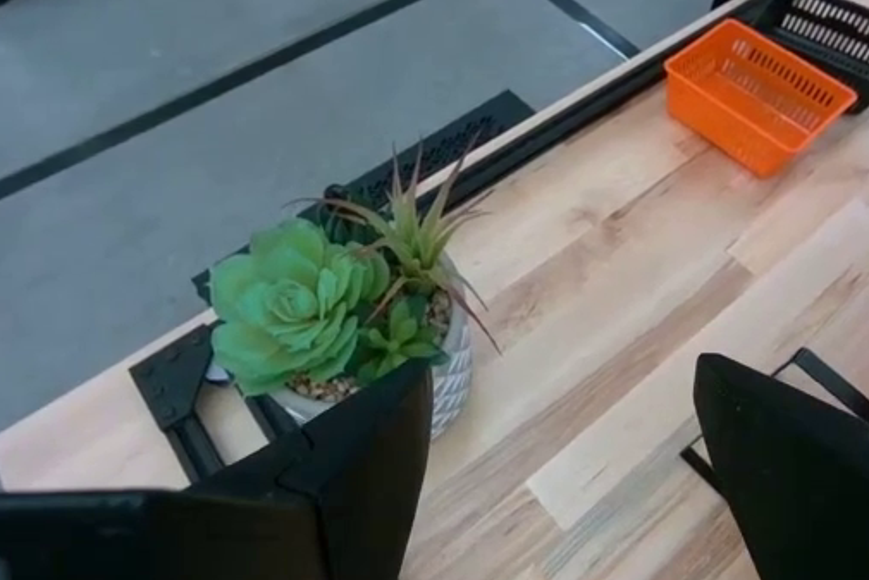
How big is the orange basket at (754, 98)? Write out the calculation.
Physical size ≈ 15.4 cm
Edge pixels: (685, 49), (813, 139)
Size in the image = sqrt((813 - 685)^2 + (139 - 49)^2) = 156 px
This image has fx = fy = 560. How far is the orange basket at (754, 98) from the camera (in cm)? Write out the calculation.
Depth = focal length * physical size / size in the image = 560 * 15.4 / 156 = 55.3 cm
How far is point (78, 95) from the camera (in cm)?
172.5
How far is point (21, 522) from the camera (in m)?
0.035
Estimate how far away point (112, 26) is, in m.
1.880
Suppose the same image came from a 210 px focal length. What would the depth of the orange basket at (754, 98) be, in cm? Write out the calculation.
Depth = focal length * physical size / size in the image = 210 * 15.4 / 156 = 20.7 cm
